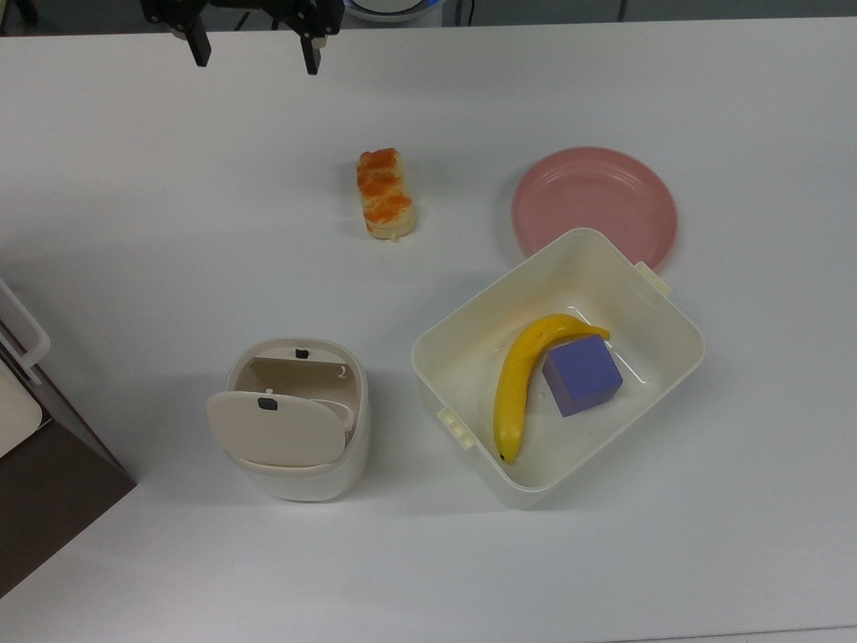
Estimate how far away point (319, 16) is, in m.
0.590
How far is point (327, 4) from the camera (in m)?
0.580
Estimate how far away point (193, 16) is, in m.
0.597
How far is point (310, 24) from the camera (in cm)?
60.3
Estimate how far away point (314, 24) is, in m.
0.604
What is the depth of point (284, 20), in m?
0.591
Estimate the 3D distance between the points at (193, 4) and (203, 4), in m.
0.008
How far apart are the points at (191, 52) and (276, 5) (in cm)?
10.5
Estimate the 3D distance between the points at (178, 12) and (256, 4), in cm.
6.8
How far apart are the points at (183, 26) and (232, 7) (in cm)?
4.8
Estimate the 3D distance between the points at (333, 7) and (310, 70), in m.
0.057
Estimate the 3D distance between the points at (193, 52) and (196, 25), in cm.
2.1
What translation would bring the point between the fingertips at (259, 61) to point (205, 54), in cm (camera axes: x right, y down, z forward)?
-4.3, -0.4, -0.2
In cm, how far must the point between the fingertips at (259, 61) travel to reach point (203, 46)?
4.5
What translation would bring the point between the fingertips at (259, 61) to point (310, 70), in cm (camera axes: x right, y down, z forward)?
4.4, 1.1, -1.2
